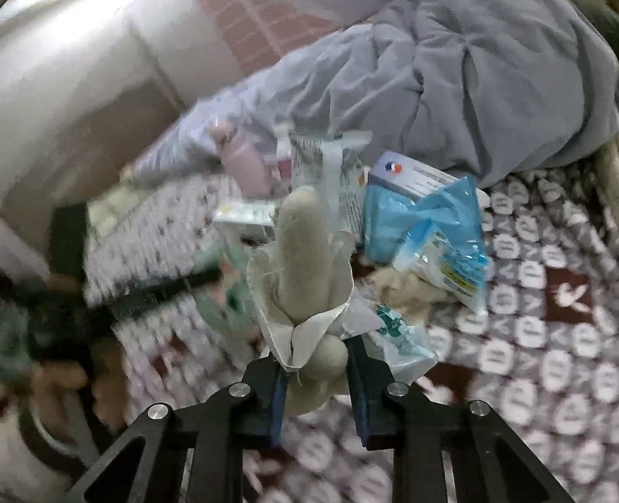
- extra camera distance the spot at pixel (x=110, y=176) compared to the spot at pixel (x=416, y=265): 1062 mm
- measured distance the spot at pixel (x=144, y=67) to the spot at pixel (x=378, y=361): 2303 mm
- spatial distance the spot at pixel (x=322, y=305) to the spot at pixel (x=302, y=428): 128 mm
